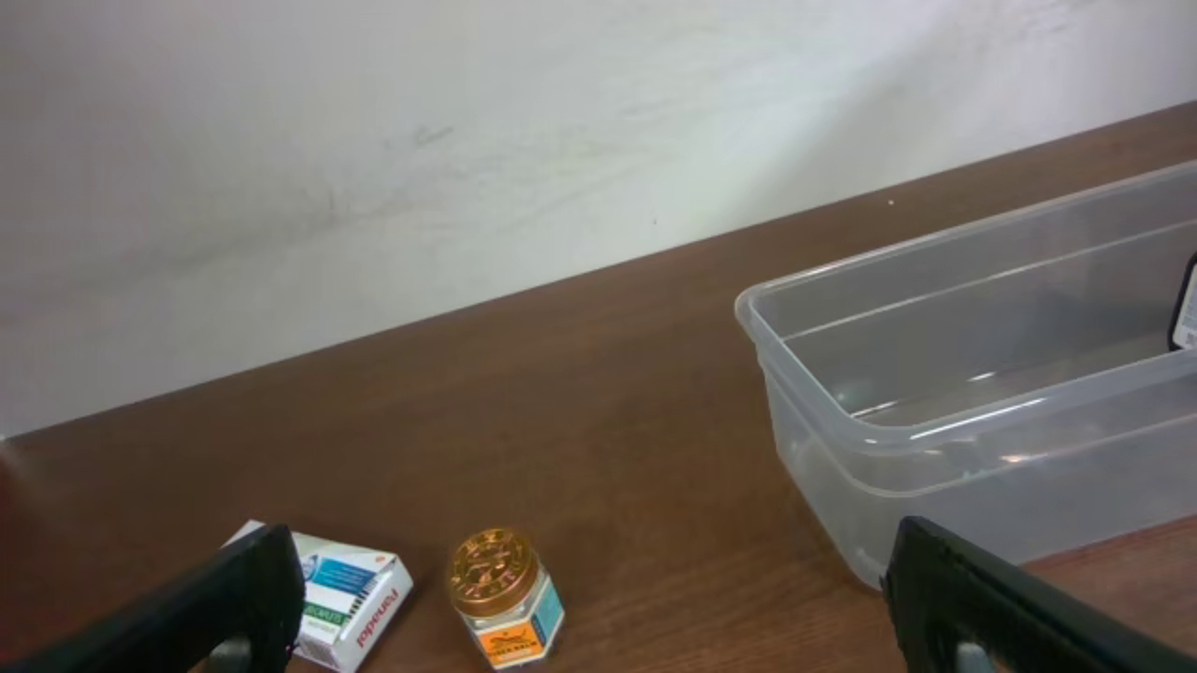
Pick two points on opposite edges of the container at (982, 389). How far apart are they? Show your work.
Actual size ~ 15.9 cm
Edges: (963, 227), (1054, 552)
Size in the image = sqrt((1054 - 963)**2 + (552 - 227)**2) = 337 px
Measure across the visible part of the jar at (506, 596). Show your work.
Actual size ~ 3.9 cm
Edges: (465, 621), (547, 573)
Size in the image = sqrt((547 - 465)**2 + (621 - 573)**2) = 95 px
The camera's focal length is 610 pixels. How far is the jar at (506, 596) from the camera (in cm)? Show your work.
Depth = focal length * actual size / size in the image = 610 * 3.9 / 95 = 25.0 cm
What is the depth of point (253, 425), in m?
0.520
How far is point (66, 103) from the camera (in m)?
0.492
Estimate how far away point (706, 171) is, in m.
0.608
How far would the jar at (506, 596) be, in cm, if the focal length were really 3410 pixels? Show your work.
Depth = focal length * actual size / size in the image = 3410 * 3.9 / 95 = 140.0 cm
